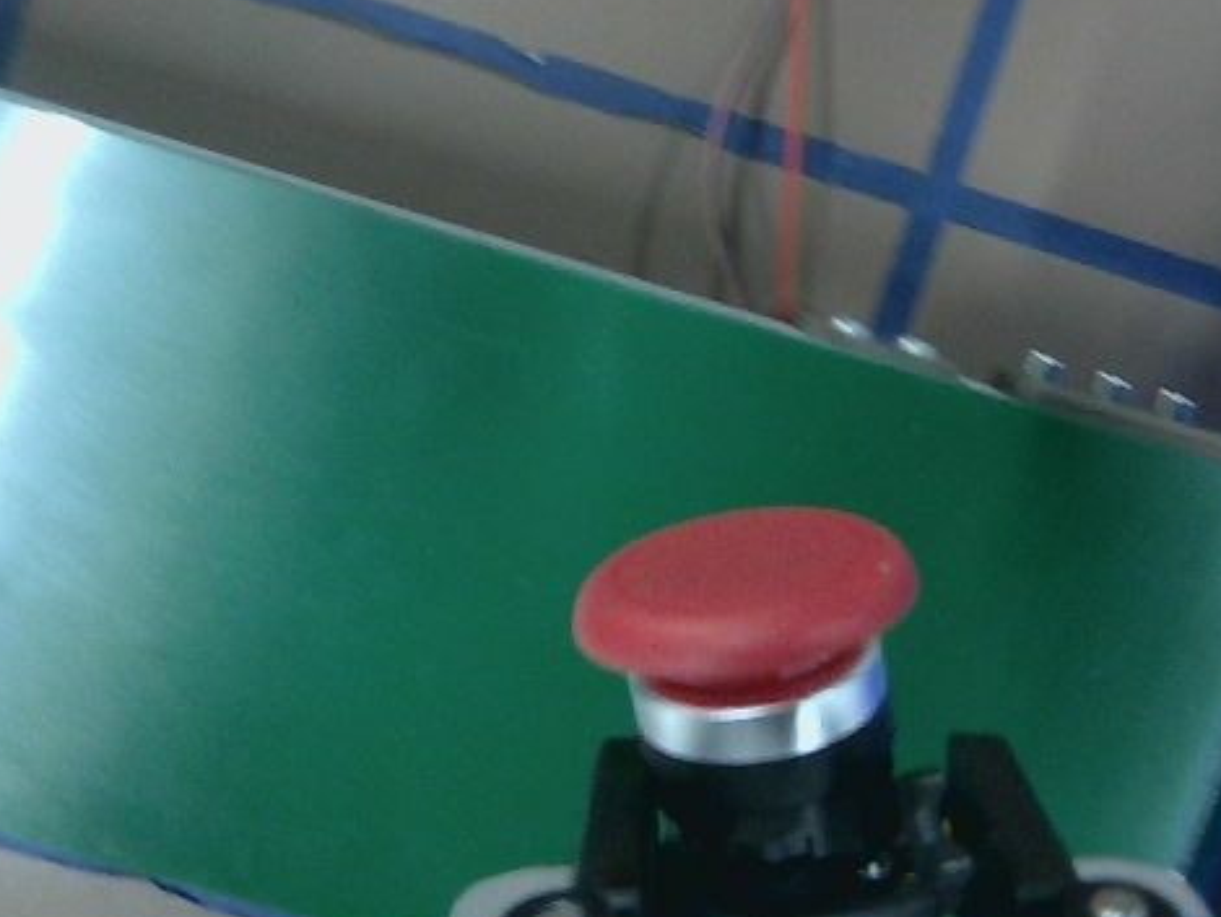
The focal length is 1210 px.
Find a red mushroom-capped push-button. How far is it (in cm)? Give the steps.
Pixel: (733, 609)
Edges: (575, 630), (915, 587)
Span in pixels = √((915 − 575)² + (630 − 587)²) = 343 px
Physical span ≈ 4.3 cm
Depth = focal length × physical span ÷ span in pixels = 1210 × 4.3 ÷ 343 = 15.2 cm
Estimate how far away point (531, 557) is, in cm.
24.7
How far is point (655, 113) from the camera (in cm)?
30.5
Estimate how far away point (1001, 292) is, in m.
0.31
